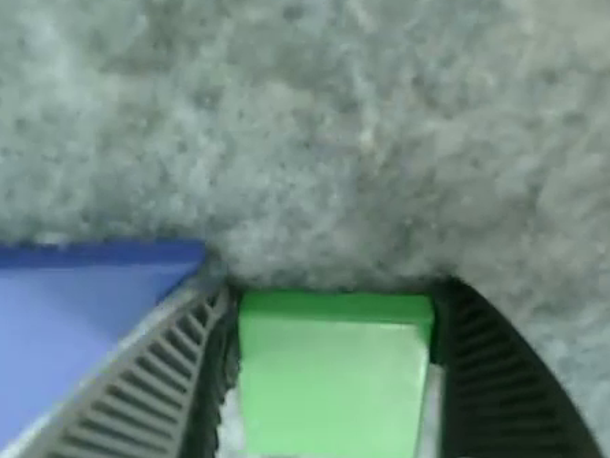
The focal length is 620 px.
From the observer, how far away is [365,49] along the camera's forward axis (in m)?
0.089

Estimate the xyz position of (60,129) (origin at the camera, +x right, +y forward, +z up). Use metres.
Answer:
(-0.037, 0.093, 0.015)

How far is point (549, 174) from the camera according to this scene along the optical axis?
103 millimetres

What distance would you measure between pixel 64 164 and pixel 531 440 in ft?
0.257

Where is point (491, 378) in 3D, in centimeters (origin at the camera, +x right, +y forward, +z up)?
(2.8, 9.5, -2.3)

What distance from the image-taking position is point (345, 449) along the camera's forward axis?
124 mm

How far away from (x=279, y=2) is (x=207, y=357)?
0.055m

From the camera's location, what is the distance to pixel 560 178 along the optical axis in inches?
4.08

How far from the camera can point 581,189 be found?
105 millimetres

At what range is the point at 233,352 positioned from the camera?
10.9 centimetres

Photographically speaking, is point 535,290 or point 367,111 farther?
point 535,290

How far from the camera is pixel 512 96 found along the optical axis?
0.311 feet

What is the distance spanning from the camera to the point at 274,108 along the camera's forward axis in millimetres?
93

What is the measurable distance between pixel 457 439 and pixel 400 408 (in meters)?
0.032

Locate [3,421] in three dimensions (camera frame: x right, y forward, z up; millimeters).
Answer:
(-56, 116, -36)

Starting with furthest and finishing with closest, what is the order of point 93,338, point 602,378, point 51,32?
point 602,378, point 93,338, point 51,32

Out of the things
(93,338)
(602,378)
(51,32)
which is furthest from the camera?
(602,378)

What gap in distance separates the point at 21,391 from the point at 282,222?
0.056 m

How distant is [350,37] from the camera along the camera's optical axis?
8.8 cm

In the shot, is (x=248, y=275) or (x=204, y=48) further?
(x=248, y=275)

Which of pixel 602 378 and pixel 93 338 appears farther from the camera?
pixel 602 378

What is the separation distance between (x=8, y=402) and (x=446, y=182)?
0.285ft

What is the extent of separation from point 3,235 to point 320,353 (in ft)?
0.187
